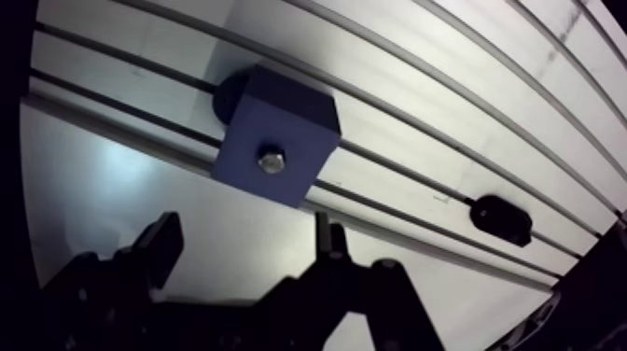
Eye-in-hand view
- In the real world, how wide is the blue square block (centimeters)? Tell me briefly.
- Around 7.3 cm, I'd say.
- Camera-to-blue square block range (centimeters)? Answer in a sentence.
- Its depth is about 24.1 cm.
